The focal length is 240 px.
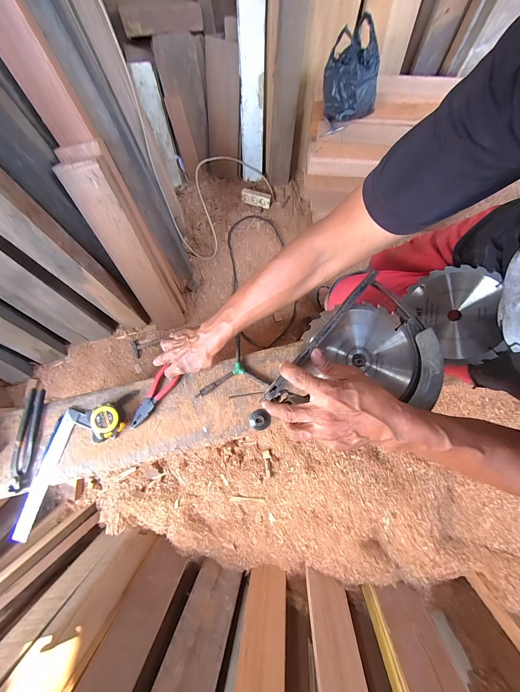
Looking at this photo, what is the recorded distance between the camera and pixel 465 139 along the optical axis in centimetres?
17.4

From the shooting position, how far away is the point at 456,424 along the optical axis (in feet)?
0.955

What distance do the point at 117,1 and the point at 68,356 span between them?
56.24 inches

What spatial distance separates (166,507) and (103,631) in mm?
272

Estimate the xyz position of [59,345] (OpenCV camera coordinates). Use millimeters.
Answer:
(-925, -1, 1113)

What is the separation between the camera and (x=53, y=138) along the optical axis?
2.306 feet

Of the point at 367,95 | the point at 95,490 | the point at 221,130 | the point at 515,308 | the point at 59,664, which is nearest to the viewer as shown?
the point at 515,308

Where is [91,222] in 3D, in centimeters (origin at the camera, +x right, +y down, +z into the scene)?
(-54.6, -40.2, 78.1)

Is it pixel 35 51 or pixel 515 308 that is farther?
pixel 35 51

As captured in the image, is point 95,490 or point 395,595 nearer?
point 395,595

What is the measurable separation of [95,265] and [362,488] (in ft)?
3.715

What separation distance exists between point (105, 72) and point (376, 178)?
1060 millimetres

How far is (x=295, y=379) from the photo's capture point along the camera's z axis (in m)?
0.292

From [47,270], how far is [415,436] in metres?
1.088

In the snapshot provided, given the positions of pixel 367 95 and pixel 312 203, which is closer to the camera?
pixel 367 95

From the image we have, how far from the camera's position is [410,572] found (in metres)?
0.634

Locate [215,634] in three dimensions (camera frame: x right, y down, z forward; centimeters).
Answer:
(-11.0, 71.9, 59.9)

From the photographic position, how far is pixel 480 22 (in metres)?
0.831

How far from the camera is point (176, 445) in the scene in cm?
53.6

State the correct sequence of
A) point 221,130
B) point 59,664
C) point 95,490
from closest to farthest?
point 59,664, point 95,490, point 221,130

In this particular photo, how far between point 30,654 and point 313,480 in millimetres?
746

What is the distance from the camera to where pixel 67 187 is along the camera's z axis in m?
0.714

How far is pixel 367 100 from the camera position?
2.675 ft
